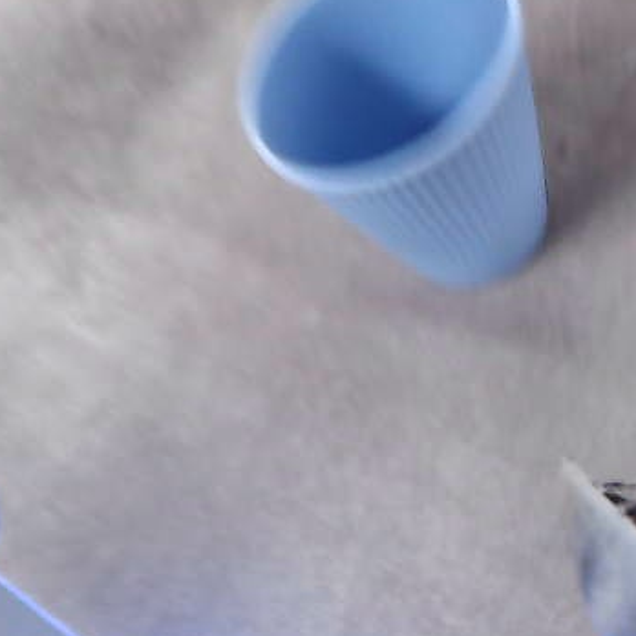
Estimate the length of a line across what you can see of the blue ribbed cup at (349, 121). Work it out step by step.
Real size ≈ 8.0 cm
Opposite edges: (250, 136), (532, 95)
Apparent size = √((532 - 250)² + (136 - 95)²) = 285 px
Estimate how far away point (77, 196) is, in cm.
43.1
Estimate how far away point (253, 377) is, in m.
0.34
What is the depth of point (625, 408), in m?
0.27
